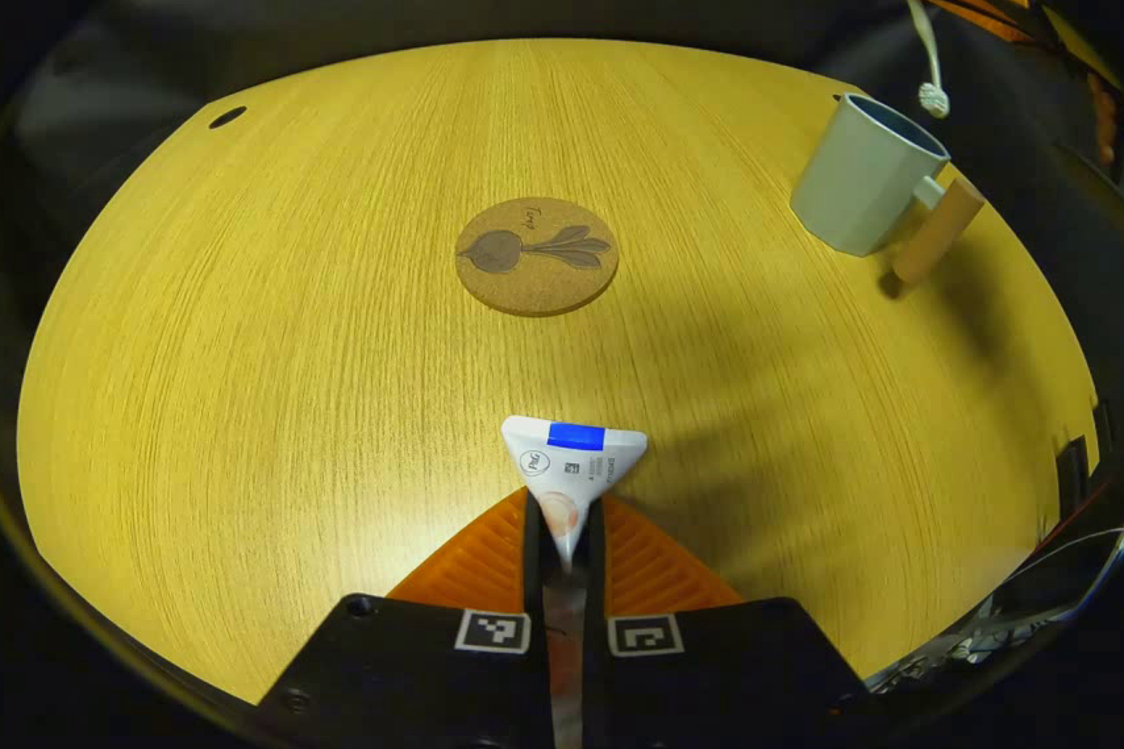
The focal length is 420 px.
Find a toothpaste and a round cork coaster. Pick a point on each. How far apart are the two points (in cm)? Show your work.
Toothpaste: at (575, 458), depth: about 13.0 cm
Round cork coaster: at (535, 248), depth: about 21.1 cm
Offset in the image plane: about 9.7 cm
Depth offset = 21.1 - 13.0 = 8.1 cm
Total distance = sqrt(offset in the image plane^2 + depth offset^2) = sqrt(9.7^2 + 8.1^2) = 12.6 cm
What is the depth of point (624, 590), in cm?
8.1
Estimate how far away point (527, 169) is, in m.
0.255
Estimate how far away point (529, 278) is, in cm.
20.0
